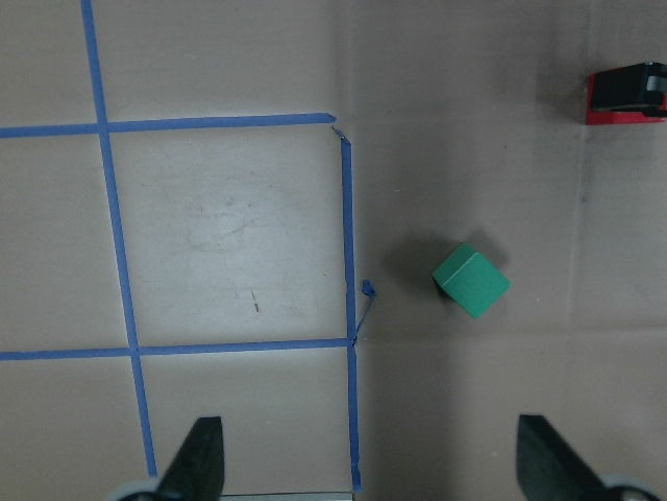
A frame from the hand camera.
- What's the range from the camera to pixel [121, 239]?
[1] 0.503 m [2] 1.243 m [3] 0.791 m
- [1] 0.503 m
- Can you tell how far pixel [604, 279] is from the camera?
[1] 0.519 m [2] 0.961 m
- [1] 0.519 m
- Could you estimate how far pixel [116, 340] is from the camera?
[1] 0.529 m [2] 0.255 m [3] 0.123 m
- [1] 0.529 m
- What's the depth to pixel [585, 420]?
[1] 1.202 m [2] 0.557 m [3] 0.818 m
- [2] 0.557 m
- Depth to pixel [285, 95], please.
[1] 0.992 m [2] 0.472 m [3] 4.372 m [4] 2.082 m
- [2] 0.472 m
- Please report the distance between the lens and pixel [69, 311].
[1] 0.113 m [2] 0.053 m [3] 0.243 m [4] 0.520 m
- [4] 0.520 m
- How far from the camera would you say pixel [139, 434] is?
[1] 0.293 m [2] 0.155 m [3] 1.050 m [4] 0.555 m
- [4] 0.555 m
